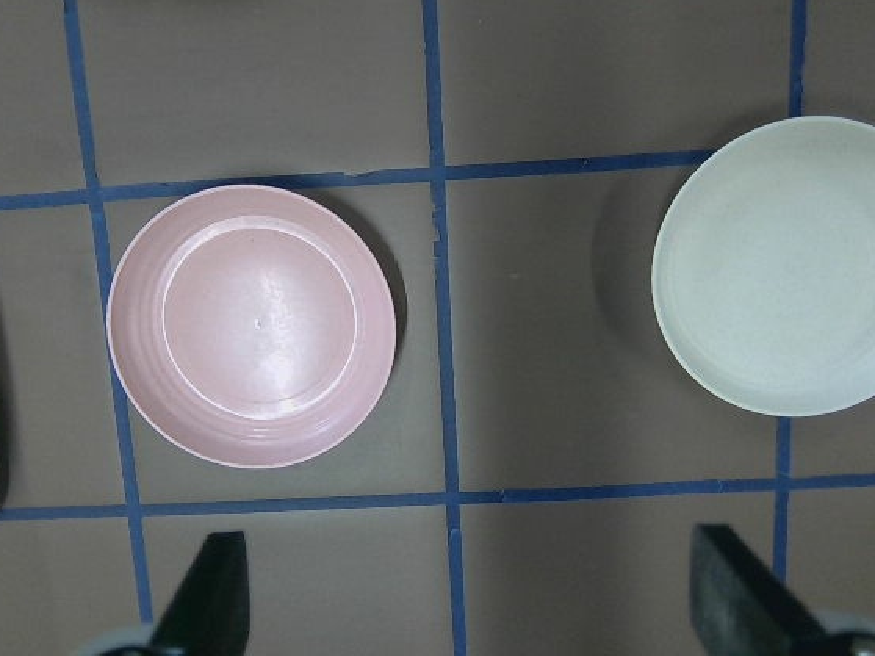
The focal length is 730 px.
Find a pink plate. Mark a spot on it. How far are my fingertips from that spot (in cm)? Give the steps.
Where the fingertips would meet: pixel (464, 543), depth ≈ 16.0 cm
Pink plate: pixel (252, 331), depth ≈ 52.7 cm
Ahead = object depth - fingertip depth = 52.7 - 16.0 = 36.7 cm
Right of the fingertips ≈ -12.5 cm
Down from the fingertips ≈ -2.3 cm
Straight-line distance = √(ahead² + right² + down²) = √(36.7² + (-12.5)² + (-2.3)²) = 38.8 cm
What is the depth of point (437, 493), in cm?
54.6
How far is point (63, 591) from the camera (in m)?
0.571
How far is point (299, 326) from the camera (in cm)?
52.6
